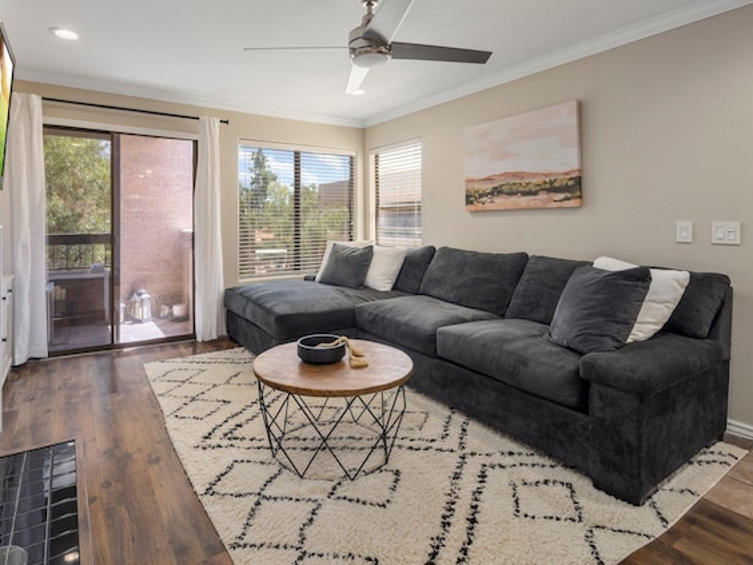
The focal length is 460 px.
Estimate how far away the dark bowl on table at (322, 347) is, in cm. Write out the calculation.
Endpoints: (296, 351), (347, 348)
Physical span: about 24.6 cm
Apparent span = sqrt((347 - 296)^2 + (351 - 348)^2) = 51 px
Depth = focal length * physical span / apparent span = 460 * 24.6 / 51 = 221.9 cm
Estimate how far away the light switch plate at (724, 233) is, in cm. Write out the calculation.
Endpoints: (710, 233), (741, 233)
Physical span: about 16.8 cm
Apparent span = 741 - 710 = 31 px
Depth = focal length * physical span / apparent span = 460 * 16.8 / 31 = 249.3 cm
